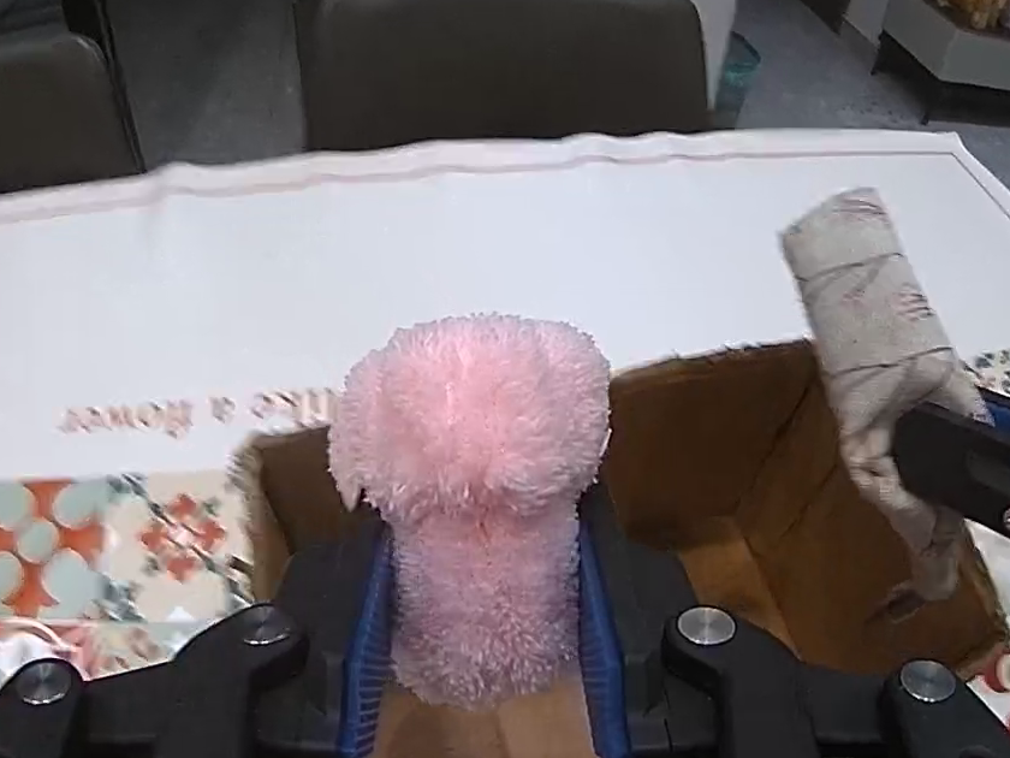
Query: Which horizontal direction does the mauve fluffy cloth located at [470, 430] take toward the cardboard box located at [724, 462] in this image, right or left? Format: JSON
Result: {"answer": "right"}
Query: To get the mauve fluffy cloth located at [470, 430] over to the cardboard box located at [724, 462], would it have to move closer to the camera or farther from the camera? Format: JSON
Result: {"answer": "farther"}
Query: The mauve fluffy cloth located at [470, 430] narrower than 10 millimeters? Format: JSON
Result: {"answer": false}
